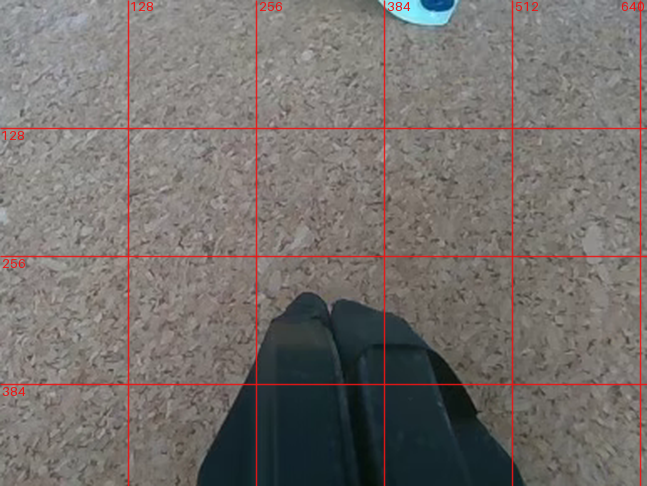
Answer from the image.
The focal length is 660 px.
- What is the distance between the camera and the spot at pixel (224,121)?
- Looks like 13.9 centimetres.
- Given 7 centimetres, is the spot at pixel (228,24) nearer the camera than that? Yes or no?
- No
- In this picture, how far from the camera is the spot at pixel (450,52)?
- 14.8 centimetres or so.
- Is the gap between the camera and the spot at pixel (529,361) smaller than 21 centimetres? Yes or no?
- Yes
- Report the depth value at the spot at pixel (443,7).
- Roughly 15.6 centimetres.
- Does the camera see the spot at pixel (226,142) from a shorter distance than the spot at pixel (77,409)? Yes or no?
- No
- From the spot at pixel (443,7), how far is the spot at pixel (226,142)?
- My estimate is 6.2 centimetres.
